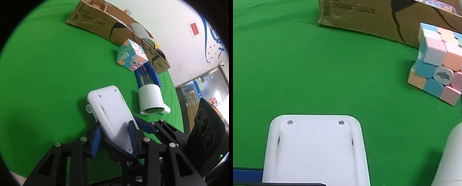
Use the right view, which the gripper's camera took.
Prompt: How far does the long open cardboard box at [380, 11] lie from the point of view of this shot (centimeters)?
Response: 26.2cm

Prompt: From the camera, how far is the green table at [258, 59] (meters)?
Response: 0.258m

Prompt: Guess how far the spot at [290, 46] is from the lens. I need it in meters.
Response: 0.277m

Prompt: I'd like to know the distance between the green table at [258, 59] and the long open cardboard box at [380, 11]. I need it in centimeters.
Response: 17.9cm

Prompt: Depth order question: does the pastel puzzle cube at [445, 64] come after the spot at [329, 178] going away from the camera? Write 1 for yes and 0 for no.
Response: 1

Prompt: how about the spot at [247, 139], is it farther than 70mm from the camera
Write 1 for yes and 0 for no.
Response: 1

